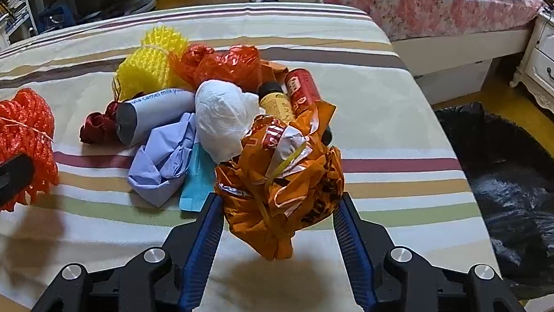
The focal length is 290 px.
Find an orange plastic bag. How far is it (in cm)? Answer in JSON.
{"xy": [284, 185], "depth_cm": 9.9}
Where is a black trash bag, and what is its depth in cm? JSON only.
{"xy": [521, 191], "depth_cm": 30.5}
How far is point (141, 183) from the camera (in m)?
0.161
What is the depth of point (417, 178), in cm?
18.3
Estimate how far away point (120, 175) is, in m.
0.177
